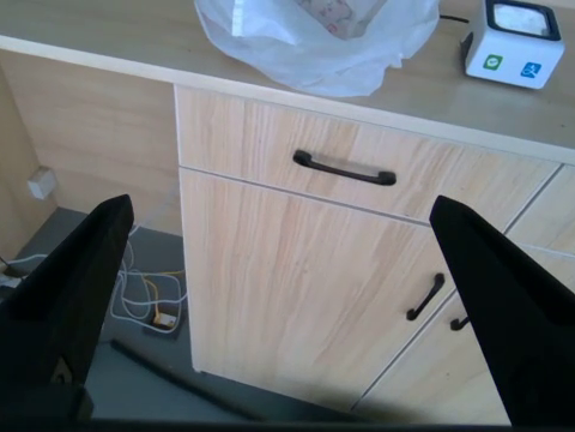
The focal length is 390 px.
nearer item, the point at (394, 297) vs the point at (385, 124): point at (385, 124)
the drawer located at (353, 143) depth value (centimeters): 48.9
3D distance between the drawer located at (353, 143) and the point at (277, 156) (centimeters): 9.9
the point at (265, 184) compared to the point at (26, 94), nearer: point at (265, 184)
depth at the point at (215, 220) (centimeters): 63.3
viewer distance to the point at (185, 331) (centimeters): 122.1
